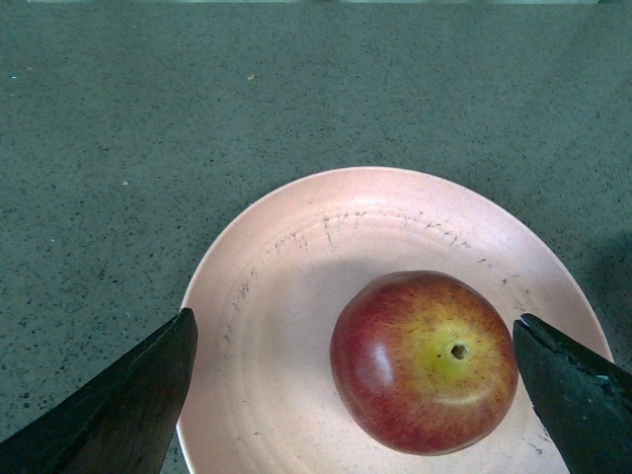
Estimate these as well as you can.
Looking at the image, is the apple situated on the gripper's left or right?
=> right
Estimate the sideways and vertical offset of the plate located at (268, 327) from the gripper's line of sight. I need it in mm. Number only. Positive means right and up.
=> [-35, -80]
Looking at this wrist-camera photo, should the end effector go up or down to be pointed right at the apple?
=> down
